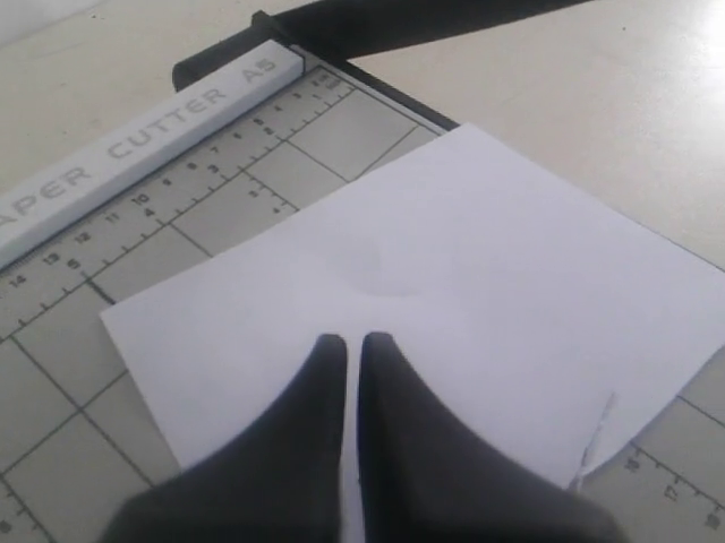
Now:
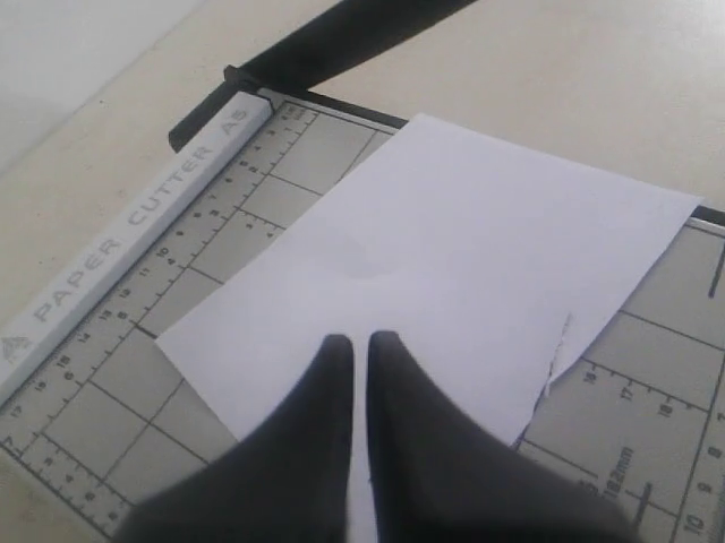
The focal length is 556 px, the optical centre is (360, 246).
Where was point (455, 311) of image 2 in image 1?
[485, 353]
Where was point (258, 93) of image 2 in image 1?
[292, 48]
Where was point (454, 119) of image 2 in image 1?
[492, 137]
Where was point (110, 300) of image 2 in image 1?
[61, 242]
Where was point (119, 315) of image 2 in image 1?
[69, 262]
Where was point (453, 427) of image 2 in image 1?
on the gripper
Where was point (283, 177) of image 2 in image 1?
[303, 148]
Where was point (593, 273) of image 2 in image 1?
[646, 343]
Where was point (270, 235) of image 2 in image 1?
[276, 211]
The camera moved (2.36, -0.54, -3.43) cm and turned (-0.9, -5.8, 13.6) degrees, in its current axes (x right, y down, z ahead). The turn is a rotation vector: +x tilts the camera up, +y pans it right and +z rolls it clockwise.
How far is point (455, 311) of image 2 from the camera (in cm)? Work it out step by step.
In image 1: (485, 353)
Lens distortion: small
Without the rotation = (485, 353) rotated by (0.9, 5.8, -13.6) degrees = (566, 307)
Shift in x = 566 - 455 = 111 px
Pixels from centre = 566 - 360 = 206 px
Depth = (focal length * move right - pixels from centre * move ahead) / shift = (556 * 2.36 - 206 * (-3.43)) / 111 = (1312.16 - (-706.58)) / 111 = 2018.74 / 111 = 18.2 cm
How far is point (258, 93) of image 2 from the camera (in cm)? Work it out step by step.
In image 1: (292, 48)
Lens distortion: small
Without the rotation = (292, 48) rotated by (0.9, 5.8, -13.6) degrees = (303, 55)
Shift in x = 303 - 258 = 45 px
Pixels from centre = 303 - 360 = -57 px
Depth = (focal length * move right - pixels from centre * move ahead) / shift = (556 * 2.36 - (-57) * (-3.43)) / 45 = (1312.16 - 195.51) / 45 = 1116.65 / 45 = 24.8 cm
